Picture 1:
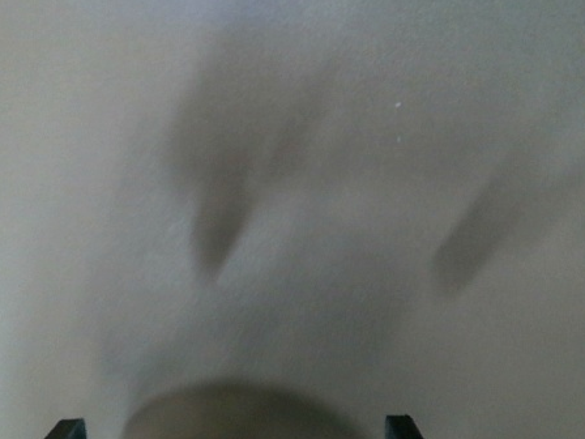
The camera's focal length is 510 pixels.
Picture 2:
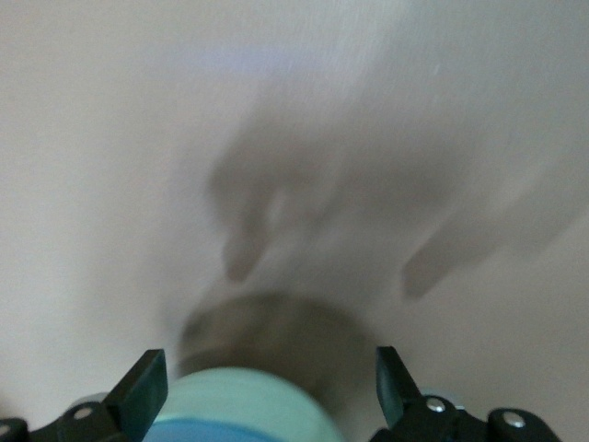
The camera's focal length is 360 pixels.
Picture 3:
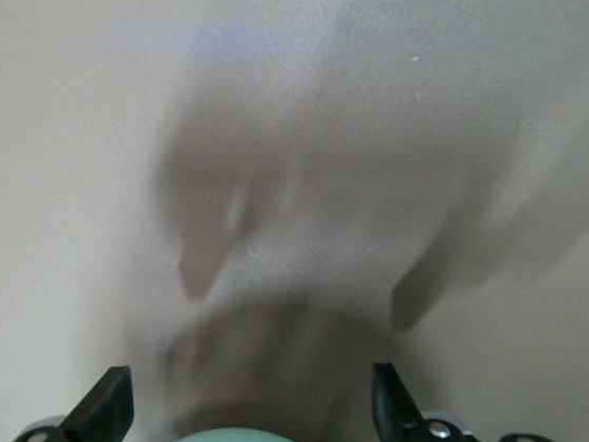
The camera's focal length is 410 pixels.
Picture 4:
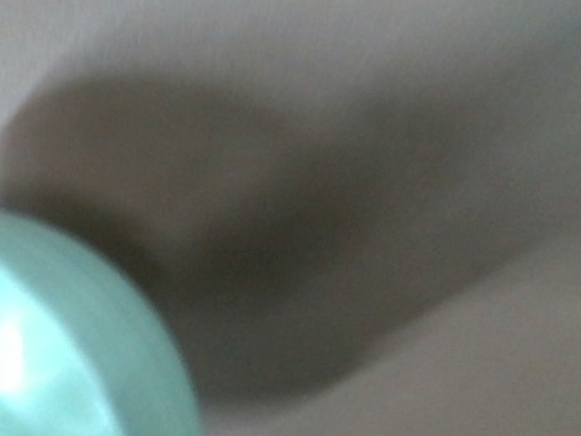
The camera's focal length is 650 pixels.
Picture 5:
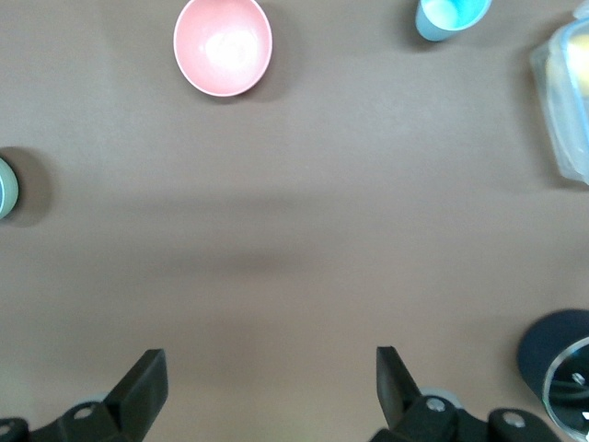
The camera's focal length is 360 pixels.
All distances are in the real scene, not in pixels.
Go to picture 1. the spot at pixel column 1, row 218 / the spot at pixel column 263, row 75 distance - 12.1 cm.
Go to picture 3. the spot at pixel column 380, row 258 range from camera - 16.0 cm.
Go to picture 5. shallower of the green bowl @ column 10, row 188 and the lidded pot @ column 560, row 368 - The lidded pot.
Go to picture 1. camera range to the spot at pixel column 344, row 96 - 16.9 cm.
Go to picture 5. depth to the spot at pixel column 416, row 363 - 59.3 cm.
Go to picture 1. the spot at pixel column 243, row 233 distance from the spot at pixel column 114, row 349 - 8.3 cm.
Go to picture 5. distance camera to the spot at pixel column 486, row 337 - 57.2 cm.
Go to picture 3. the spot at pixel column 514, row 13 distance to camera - 12.4 cm.
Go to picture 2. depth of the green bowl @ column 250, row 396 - 17.3 cm.
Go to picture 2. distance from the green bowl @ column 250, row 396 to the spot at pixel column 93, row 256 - 11.3 cm.
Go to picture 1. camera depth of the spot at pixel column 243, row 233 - 19.0 cm.
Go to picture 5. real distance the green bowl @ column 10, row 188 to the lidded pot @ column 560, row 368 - 87.1 cm.
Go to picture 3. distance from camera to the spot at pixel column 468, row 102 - 13.5 cm.
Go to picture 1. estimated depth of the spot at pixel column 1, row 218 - 19.8 cm.
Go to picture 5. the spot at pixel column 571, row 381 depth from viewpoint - 48.9 cm.
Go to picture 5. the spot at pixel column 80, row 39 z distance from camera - 54.1 cm.
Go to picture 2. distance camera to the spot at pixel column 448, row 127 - 14.4 cm.
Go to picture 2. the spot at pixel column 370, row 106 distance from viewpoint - 14.5 cm.
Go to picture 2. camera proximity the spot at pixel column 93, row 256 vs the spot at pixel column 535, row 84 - The spot at pixel column 535, row 84.
